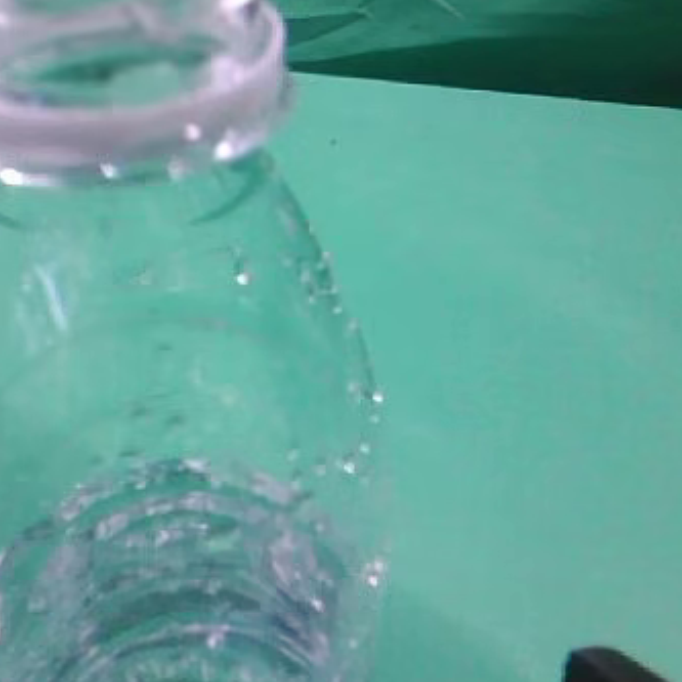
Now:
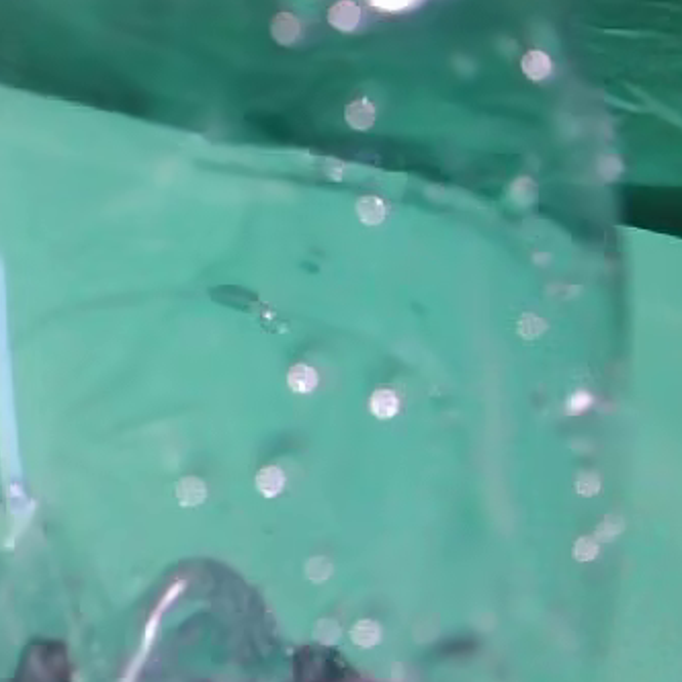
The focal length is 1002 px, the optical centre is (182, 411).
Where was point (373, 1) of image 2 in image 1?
out of view
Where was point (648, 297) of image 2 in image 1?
[411, 121]
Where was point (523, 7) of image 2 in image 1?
out of view
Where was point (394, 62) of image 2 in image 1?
out of view
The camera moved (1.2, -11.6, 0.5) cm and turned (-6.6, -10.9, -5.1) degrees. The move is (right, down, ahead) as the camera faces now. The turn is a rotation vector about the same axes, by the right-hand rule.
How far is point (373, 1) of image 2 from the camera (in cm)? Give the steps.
In image 1: out of view, so can't triangulate
Depth by eye ≈ 43.5 cm
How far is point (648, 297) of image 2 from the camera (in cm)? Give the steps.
In image 1: (411, 121)
Lens distortion: small
Corrected for the turn = (411, 121) rotated by (6.6, 10.9, 5.1) degrees = (672, -1)
Parallax in y = -1 − 297 = -298 px
Pixels from centre = -1 − 411 = -412 px
Depth = (focal length × move down − pixels from centre × move ahead) ÷ parallax = (1002 × (-11.6) − (-412) × 0.5) ÷ (-298) = (-11623.2 − (-206)) ÷ (-298) = -11417.2 ÷ (-298) = 38.3 cm
